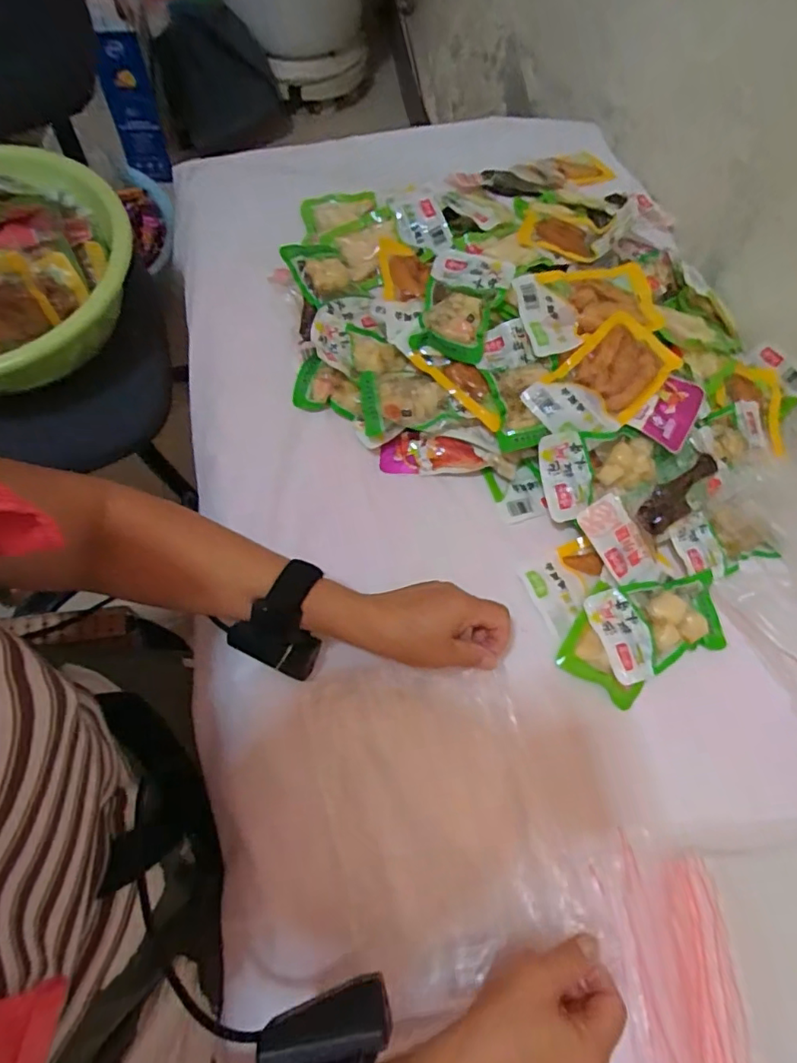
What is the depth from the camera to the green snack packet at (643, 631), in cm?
49.9
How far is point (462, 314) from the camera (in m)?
0.548
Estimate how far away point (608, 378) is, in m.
0.510
